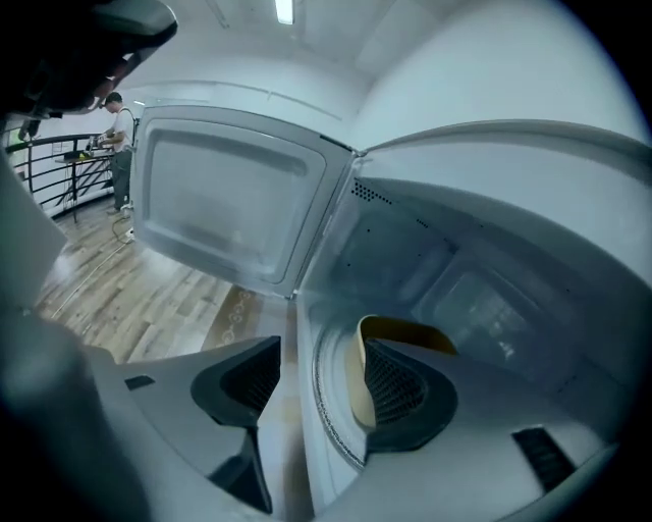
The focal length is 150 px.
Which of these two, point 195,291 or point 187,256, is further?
point 195,291

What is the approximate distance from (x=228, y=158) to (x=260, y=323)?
233 mm

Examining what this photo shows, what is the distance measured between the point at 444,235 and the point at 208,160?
379 mm

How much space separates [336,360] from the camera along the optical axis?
6.79 inches

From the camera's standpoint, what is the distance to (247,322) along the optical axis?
0.21 m

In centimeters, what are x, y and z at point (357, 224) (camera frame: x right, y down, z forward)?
(4.5, -5.3, 20.7)

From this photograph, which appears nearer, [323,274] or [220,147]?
[220,147]

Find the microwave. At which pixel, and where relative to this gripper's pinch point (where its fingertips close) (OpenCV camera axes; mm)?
(437, 245), offset (216, -86, 140)

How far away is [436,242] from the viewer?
0.795 feet

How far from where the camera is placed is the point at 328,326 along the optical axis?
0.21 meters

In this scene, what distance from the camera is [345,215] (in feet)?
0.64

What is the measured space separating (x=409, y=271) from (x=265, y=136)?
316 millimetres

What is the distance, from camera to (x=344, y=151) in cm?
15.4

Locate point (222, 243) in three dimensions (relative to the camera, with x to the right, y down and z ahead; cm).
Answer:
(-15.4, -3.0, 20.6)

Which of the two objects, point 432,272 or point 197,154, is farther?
point 432,272

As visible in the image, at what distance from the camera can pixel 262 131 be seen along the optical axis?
0.443ft

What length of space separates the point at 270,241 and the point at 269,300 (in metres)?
0.11

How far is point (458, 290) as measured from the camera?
257mm
